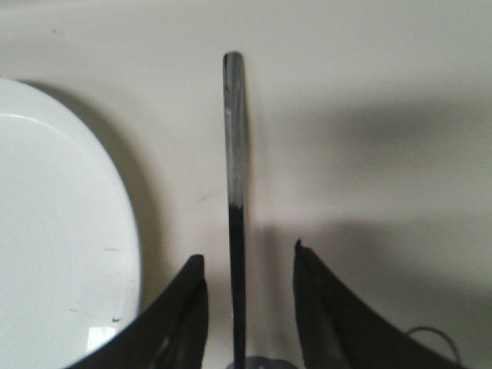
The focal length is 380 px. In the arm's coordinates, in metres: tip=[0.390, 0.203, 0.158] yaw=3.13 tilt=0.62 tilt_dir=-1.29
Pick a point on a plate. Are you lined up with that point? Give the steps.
Plate: at (71, 254)
Going straight down, the gripper lands at: (272, 275)
Gap right in the picture ≈ -0.090 m
Gap up in the picture ≈ 0.012 m
Picture right, in the arm's axes = (cos(yaw), sin(yaw)) = (cos(3.13), sin(3.13)) = (-1.000, 0.012)
Picture up, in the arm's axes = (-sin(yaw), cos(yaw)) = (-0.012, -1.000)
Move = gap right * picture right + gap up * picture up = -0.090 * (-1.000, 0.012) + 0.012 * (-0.012, -1.000) = (0.090, -0.013) m
Goal = tip + move = (0.390, 0.203) + (0.090, -0.013) = (0.480, 0.190) m
Length of the move = sqrt(0.090^2 + (-0.013)^2) = 0.091 m
Lined up (within 0.02 m)? 0.091 >= 0.02, so no
